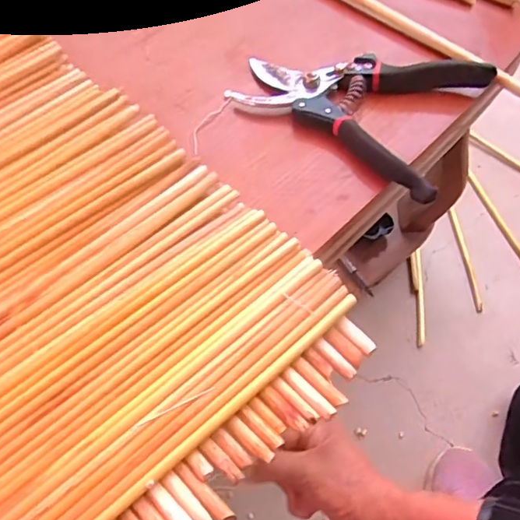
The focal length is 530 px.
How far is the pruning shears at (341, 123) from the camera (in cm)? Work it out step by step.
Edge pixels: (224, 92), (435, 199)
Physical size parallel to the image plane ≈ 18.8 cm
Size in the image = √((435 − 224)² + (199 − 92)²) = 237 px
Distance = focal length × physical size ÷ size in the image = 530 × 18.8 ÷ 237 = 42.0 cm
